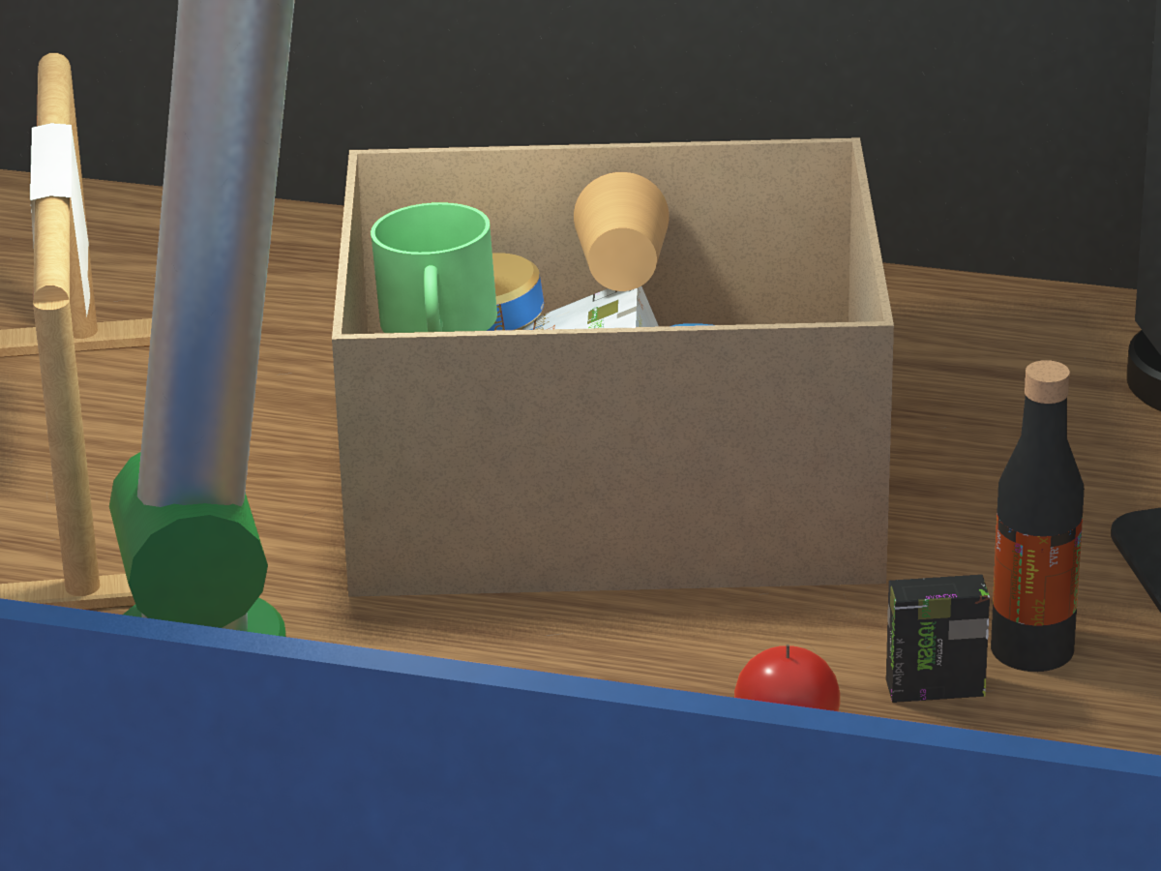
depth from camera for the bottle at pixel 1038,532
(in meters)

Close to 2.50 meters.

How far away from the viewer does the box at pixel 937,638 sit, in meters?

About 2.50 meters from the camera.

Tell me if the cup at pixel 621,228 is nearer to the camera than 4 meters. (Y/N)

Y

